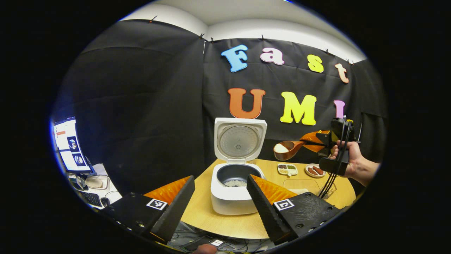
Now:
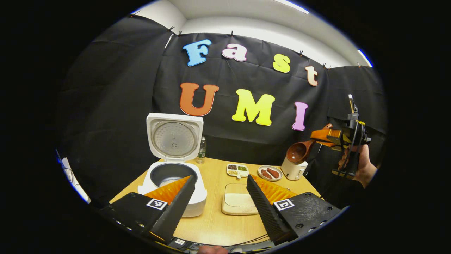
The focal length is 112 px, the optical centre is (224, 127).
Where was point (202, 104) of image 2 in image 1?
[251, 108]
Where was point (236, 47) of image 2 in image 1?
[272, 51]
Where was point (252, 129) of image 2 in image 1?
[298, 129]
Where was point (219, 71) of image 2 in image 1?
[262, 75]
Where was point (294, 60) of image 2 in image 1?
[324, 59]
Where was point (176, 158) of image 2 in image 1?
[238, 159]
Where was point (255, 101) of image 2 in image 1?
[300, 102]
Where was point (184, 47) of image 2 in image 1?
[222, 53]
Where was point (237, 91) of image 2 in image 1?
[282, 93]
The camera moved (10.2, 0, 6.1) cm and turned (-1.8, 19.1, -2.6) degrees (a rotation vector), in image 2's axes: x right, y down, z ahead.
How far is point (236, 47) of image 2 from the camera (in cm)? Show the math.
Same point in image 1: (272, 51)
Lens distortion: too large to triangulate
Depth by eye ≈ 73.4 cm
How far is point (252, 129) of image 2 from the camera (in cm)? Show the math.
Same point in image 1: (298, 129)
Lens distortion: too large to triangulate
Depth by eye ≈ 85.5 cm
